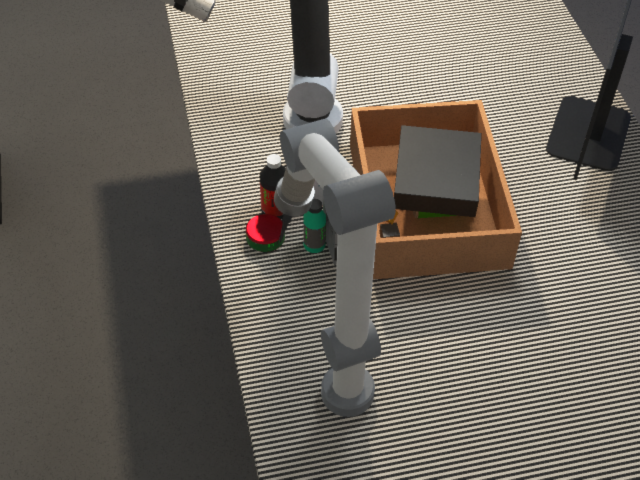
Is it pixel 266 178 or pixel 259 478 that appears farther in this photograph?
pixel 266 178

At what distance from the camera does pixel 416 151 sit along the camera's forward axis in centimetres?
208.7

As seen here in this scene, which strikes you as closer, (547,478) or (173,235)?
(547,478)

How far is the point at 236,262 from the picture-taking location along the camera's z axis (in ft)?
6.767

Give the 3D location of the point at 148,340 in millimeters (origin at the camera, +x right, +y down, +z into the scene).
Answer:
(-497, 291, 2809)

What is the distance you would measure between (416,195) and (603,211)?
45.9 centimetres

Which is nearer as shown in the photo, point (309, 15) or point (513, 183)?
point (309, 15)

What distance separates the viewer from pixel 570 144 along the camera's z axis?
2.288 m

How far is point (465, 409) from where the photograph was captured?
72.46 inches

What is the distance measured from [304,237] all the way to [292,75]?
0.409 meters

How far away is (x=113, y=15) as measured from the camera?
3.778 m

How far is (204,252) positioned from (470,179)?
120.2cm

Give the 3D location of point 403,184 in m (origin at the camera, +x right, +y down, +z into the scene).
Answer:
(0.175, -0.116, 2.032)

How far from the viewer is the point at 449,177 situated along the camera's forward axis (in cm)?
204.4

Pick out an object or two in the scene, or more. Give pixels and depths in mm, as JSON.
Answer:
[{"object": "bottle", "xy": [314, 228], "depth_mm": 2019}, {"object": "can", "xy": [264, 233], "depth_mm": 2069}]

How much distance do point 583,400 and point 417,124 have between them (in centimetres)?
74.8

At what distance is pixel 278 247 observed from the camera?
6.831 ft

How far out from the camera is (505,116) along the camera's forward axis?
7.750ft
